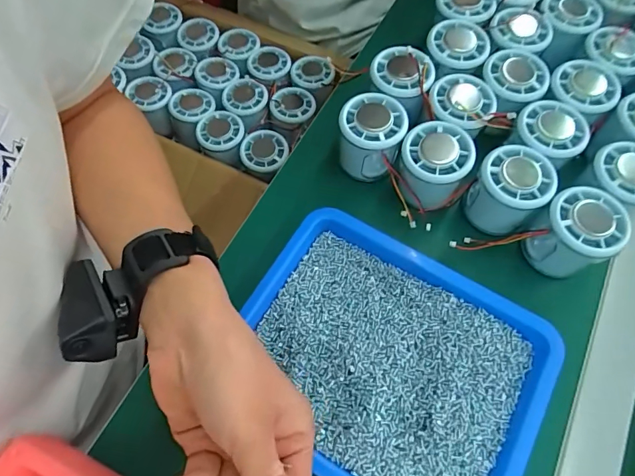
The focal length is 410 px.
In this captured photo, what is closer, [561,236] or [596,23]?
[561,236]

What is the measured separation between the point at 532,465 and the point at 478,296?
0.408ft

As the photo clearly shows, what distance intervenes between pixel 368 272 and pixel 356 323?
0.045 m

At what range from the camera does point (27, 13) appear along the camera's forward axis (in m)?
0.206

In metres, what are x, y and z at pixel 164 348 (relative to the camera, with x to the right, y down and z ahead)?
(-0.087, 0.063, 0.234)

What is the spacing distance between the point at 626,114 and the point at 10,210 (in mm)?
443

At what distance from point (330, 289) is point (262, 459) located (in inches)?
5.82

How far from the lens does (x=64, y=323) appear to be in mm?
227

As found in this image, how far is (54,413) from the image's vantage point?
306 millimetres

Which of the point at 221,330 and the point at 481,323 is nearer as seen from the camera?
the point at 221,330

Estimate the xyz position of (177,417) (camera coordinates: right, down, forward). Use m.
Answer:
(-0.080, 0.103, 0.236)

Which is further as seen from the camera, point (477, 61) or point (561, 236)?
point (477, 61)

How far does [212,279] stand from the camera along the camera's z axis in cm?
25.2

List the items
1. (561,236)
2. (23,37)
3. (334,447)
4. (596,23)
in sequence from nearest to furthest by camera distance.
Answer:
(23,37) < (334,447) < (561,236) < (596,23)

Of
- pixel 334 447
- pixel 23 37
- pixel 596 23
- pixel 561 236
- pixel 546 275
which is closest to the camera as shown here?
pixel 23 37

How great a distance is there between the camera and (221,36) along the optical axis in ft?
1.842

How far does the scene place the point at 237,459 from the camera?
20.9 cm

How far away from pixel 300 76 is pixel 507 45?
25.1cm

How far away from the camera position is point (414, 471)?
0.271 m

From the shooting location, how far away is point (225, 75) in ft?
1.742

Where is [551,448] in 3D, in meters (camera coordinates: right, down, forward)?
(0.170, 0.153, 0.299)

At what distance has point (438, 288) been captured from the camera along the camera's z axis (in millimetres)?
326

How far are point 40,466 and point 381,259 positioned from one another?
269mm
